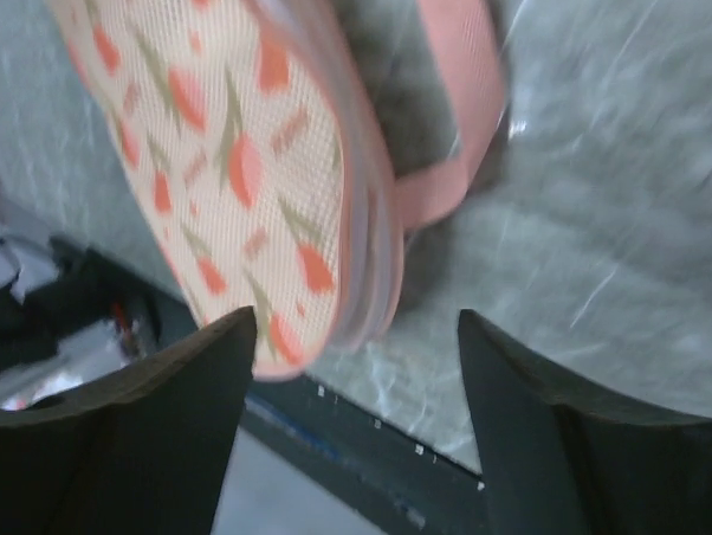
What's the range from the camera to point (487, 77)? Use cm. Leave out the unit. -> 15.8
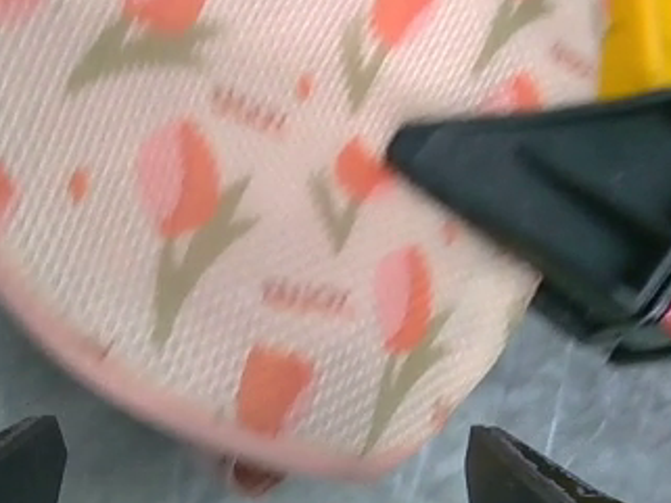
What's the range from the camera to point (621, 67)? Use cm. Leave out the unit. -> 37.0
